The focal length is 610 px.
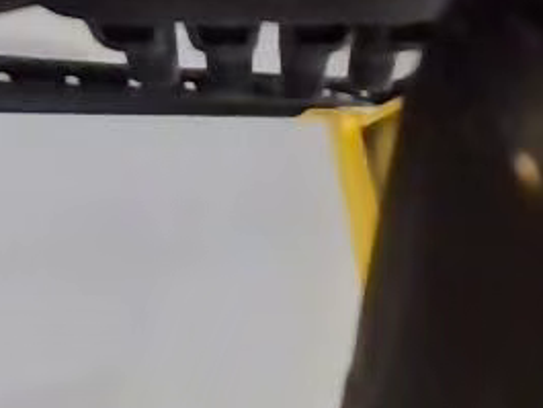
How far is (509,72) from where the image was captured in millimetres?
52

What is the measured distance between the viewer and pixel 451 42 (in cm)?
5.8

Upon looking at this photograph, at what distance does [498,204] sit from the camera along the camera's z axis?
53 mm

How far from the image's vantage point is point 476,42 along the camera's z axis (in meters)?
0.055

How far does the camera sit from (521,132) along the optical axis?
5.1 cm

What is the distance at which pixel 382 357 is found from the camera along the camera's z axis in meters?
0.067

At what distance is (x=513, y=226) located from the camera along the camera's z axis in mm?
52

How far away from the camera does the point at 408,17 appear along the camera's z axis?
6.6 cm
